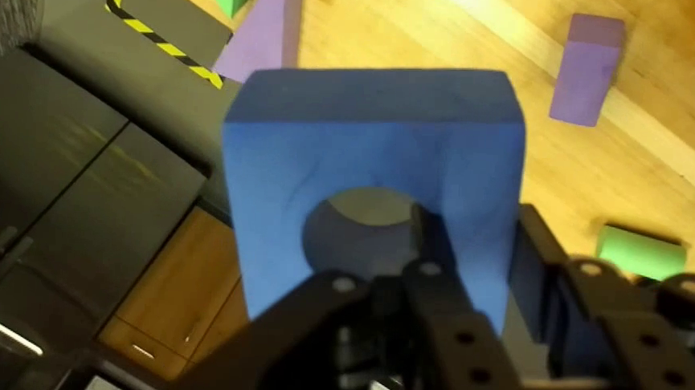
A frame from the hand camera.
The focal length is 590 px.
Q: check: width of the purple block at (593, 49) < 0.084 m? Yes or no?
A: yes
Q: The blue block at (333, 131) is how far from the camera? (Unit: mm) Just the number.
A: 145
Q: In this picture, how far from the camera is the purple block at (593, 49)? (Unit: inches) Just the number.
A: 16.4
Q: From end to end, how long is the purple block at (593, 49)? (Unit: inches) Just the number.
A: 3.2
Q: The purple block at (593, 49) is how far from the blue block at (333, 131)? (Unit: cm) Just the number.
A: 32.8
